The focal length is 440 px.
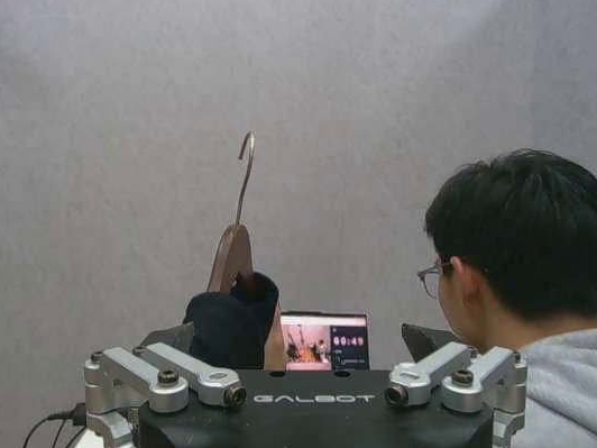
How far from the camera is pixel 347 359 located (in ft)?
3.64

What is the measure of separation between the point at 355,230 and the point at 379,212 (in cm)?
9.6

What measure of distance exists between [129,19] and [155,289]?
0.77 m

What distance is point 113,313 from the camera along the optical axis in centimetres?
117.2

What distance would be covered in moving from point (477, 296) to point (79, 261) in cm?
103.7

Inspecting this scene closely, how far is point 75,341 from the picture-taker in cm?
114.7

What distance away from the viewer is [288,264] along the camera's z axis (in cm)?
127.8

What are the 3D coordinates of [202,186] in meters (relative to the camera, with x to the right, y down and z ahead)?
(-0.273, -0.106, 1.242)

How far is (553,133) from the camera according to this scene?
1375mm

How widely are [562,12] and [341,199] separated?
892 mm

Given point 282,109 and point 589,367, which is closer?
point 589,367

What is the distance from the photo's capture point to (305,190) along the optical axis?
130.2 centimetres

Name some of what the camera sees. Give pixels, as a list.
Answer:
- wooden hanger [239, 240]

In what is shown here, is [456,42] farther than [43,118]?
Yes

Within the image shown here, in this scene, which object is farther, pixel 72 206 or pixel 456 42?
pixel 456 42

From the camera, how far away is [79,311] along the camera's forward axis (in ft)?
3.79

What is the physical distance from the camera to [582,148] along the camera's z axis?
126.4 centimetres

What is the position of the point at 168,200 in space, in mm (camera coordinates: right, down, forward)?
(-365, -66, 1221)
